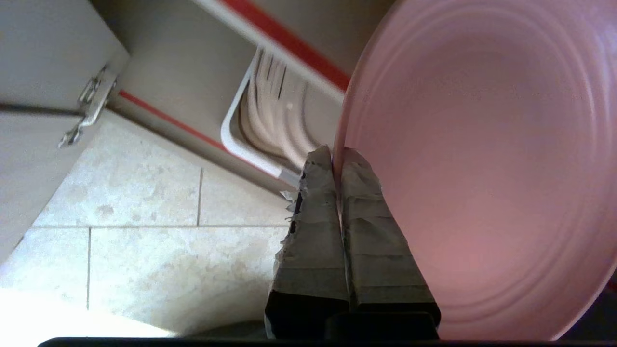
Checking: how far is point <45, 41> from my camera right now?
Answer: 22.2 cm
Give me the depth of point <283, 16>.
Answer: 14.6 cm
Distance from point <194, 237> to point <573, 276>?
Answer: 59.7 cm
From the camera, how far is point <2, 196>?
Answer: 30.4 cm
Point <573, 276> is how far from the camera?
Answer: 18.5 cm
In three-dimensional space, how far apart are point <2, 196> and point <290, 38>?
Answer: 34.1 cm
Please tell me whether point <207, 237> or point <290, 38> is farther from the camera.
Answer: point <207, 237>
